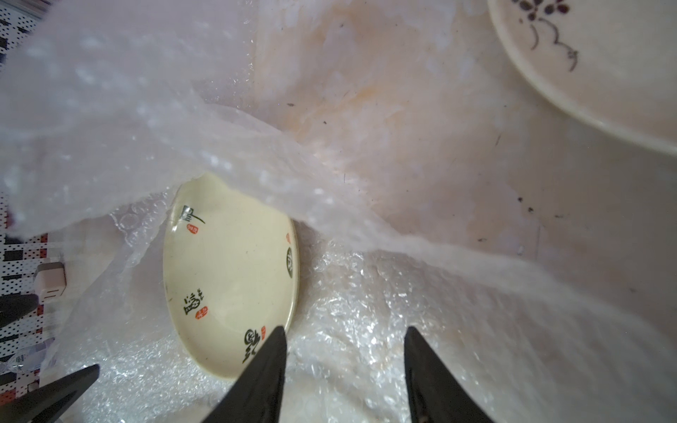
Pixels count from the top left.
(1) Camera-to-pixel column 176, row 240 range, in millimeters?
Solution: 223
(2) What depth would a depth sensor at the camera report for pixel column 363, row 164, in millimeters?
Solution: 142
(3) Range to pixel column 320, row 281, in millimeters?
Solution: 153
